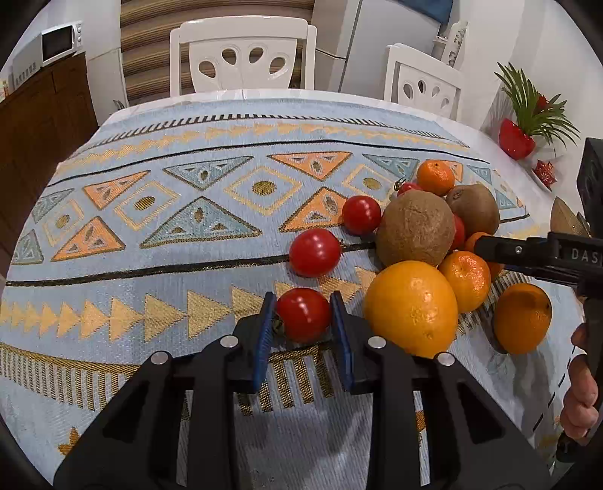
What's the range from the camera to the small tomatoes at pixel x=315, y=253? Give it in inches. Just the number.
5.1

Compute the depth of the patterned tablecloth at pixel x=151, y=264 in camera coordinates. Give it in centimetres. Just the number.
12.6

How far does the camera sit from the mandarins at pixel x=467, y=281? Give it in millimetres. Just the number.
122

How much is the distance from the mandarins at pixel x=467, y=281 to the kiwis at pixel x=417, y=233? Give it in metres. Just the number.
0.051

